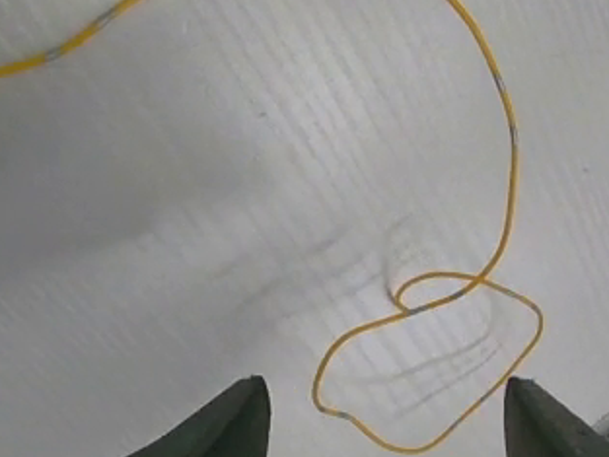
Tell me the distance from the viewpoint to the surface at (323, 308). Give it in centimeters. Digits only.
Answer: 21.1
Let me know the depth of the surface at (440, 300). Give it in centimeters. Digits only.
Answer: 22.6
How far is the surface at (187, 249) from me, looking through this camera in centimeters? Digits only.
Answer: 19.1
